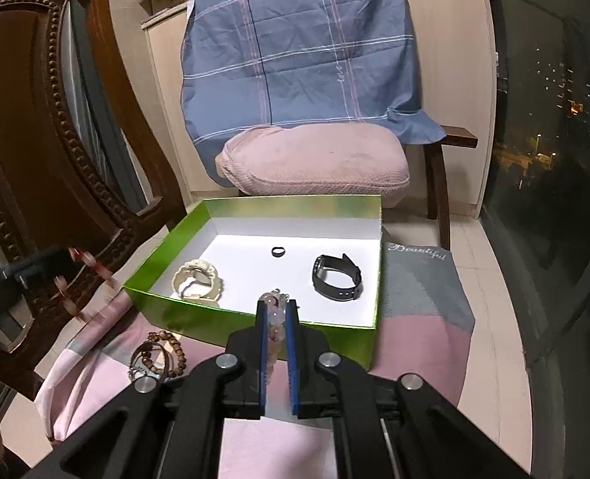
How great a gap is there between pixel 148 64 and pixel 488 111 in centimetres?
158.3

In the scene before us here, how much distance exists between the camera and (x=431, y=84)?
0.790m

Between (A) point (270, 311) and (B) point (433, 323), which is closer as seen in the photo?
(A) point (270, 311)

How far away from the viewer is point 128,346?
269mm

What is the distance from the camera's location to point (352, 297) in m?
0.290

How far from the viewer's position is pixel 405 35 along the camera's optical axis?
674 mm

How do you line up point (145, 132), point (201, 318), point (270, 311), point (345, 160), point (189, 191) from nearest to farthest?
point (270, 311) < point (201, 318) < point (145, 132) < point (345, 160) < point (189, 191)

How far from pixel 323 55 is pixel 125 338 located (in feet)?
3.380

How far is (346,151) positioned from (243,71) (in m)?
0.713

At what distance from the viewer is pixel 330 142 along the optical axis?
53.6 centimetres

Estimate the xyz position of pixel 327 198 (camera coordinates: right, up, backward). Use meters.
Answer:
(0.044, 0.054, -0.350)

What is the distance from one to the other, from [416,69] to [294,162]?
72.9 centimetres

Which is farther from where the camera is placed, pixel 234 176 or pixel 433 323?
pixel 234 176

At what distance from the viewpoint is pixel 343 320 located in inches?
10.73

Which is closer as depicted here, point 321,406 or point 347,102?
point 321,406

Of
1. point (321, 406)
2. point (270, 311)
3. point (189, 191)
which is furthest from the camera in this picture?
point (189, 191)

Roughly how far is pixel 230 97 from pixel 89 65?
2.444 feet

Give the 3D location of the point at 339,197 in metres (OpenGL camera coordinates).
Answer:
(0.058, 0.055, -0.344)

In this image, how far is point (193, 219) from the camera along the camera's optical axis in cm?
38.7

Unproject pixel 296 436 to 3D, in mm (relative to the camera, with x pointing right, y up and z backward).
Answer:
(4, -165, -179)

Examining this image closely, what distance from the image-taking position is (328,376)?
75 mm

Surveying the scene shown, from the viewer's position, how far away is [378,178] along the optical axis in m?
0.391

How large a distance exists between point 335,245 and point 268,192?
151mm
